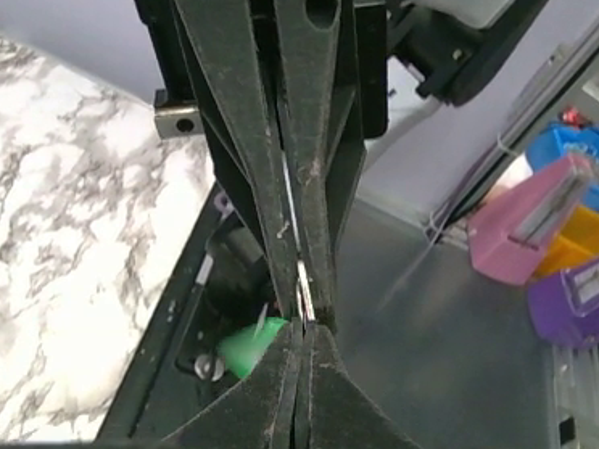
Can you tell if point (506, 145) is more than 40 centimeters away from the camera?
yes
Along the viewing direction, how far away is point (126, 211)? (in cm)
74 centimeters
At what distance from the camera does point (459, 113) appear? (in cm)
82 centimeters
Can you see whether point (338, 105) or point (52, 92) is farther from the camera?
point (52, 92)
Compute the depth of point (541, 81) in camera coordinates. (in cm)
75 centimeters
